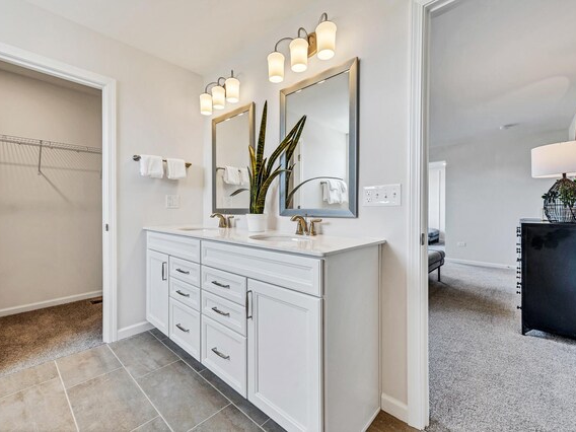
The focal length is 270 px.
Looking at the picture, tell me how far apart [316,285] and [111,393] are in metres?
1.38

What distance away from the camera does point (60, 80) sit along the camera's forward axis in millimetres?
2642

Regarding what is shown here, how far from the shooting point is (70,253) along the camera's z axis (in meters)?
2.86

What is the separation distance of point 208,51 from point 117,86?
790mm

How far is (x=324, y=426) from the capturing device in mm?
1045

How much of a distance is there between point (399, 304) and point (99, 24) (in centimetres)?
272

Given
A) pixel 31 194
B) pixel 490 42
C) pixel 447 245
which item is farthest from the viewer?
pixel 447 245

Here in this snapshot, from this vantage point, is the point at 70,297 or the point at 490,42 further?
the point at 70,297

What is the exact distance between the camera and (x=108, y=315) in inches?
81.1

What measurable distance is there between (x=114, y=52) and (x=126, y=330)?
2.22 metres

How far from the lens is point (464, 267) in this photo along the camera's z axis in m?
5.02

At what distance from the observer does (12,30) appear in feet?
5.44

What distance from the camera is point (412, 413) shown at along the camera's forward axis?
1313 millimetres

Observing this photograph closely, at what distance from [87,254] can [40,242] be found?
43 centimetres

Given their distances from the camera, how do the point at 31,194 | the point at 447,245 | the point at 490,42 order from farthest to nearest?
the point at 447,245 > the point at 31,194 > the point at 490,42

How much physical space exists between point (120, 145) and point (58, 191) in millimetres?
1316

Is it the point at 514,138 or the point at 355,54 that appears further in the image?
the point at 514,138

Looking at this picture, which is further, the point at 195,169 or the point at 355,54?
the point at 195,169

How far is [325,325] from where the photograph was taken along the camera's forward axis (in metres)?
1.05

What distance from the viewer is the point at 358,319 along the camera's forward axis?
1.24 meters

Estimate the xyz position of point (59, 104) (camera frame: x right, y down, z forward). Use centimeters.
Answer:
(-241, -117, 276)

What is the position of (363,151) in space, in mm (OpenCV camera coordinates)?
(421, -359, 1512)

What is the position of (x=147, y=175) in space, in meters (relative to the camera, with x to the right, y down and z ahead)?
(-1.17, -0.33, 2.21)
